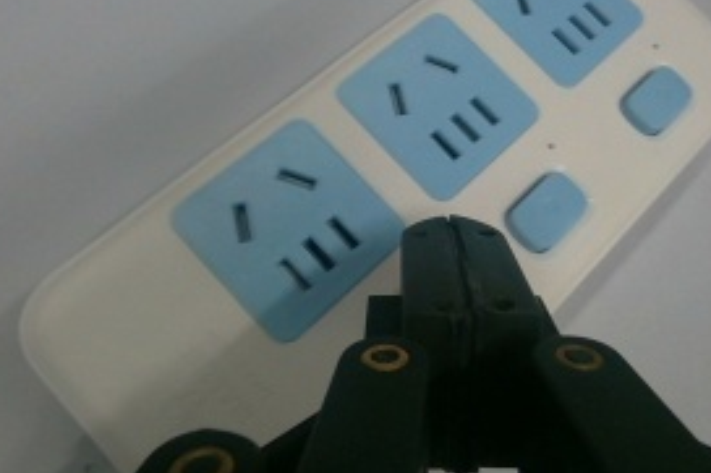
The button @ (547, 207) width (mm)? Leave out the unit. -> 12
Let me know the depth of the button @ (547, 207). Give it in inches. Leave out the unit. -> 4.8
